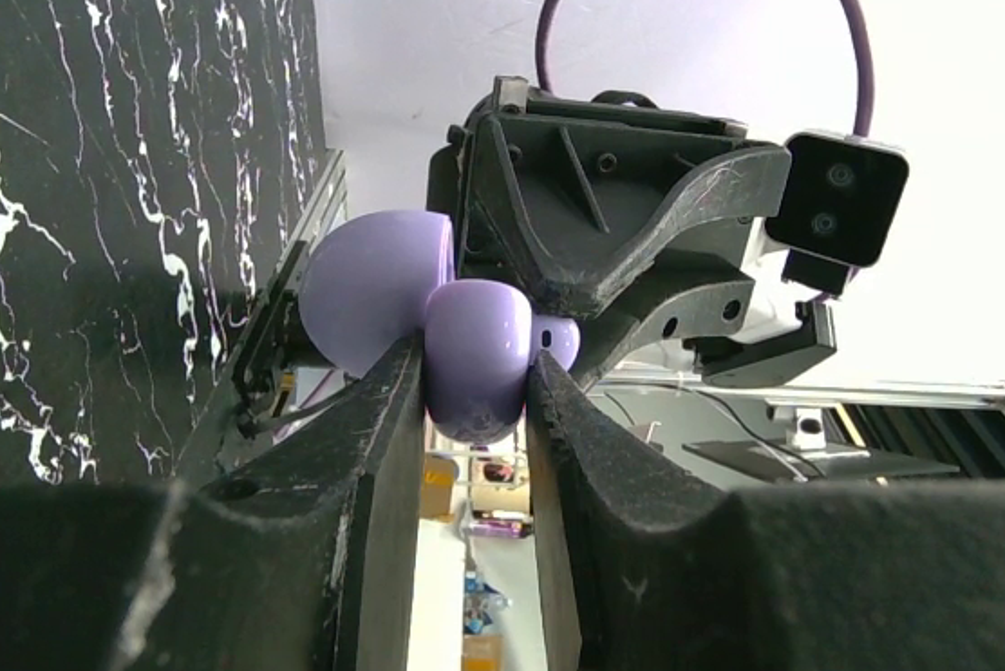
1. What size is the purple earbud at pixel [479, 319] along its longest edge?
about 3.2 cm
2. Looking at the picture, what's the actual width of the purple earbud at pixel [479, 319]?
about 1.9 cm
